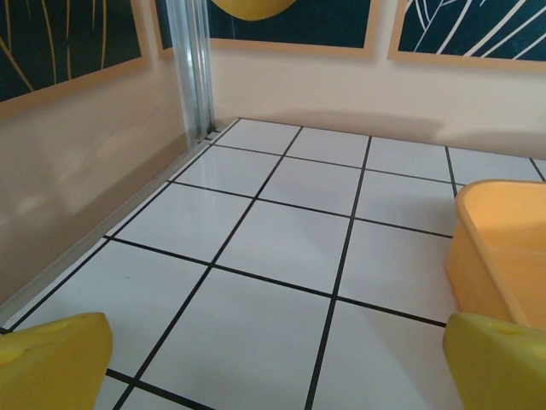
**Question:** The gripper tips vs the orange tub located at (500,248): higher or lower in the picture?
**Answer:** lower

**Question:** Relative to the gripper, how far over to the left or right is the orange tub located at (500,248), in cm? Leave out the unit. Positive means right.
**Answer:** 18.8

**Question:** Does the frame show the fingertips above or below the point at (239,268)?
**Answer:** below

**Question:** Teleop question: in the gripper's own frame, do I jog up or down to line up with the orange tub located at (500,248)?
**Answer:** down

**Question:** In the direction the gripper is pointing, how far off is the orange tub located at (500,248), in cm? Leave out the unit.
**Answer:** 16.6

